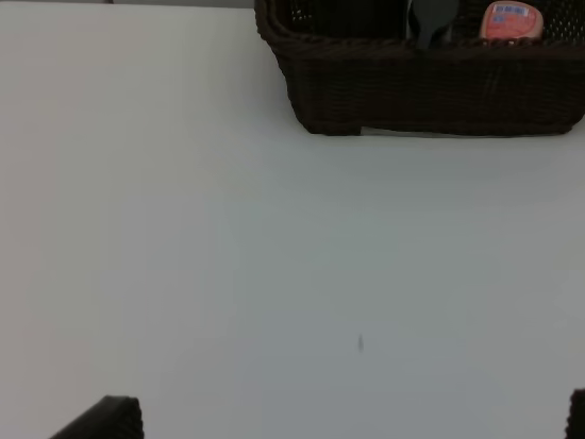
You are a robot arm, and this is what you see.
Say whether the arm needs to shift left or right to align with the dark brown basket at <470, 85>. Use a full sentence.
To grasp the dark brown basket at <470, 85>, the jaws have to slide right.
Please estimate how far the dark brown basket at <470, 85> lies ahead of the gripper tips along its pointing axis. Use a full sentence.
The approach-axis offset between the TCP and the dark brown basket at <470, 85> is 37.4 cm.
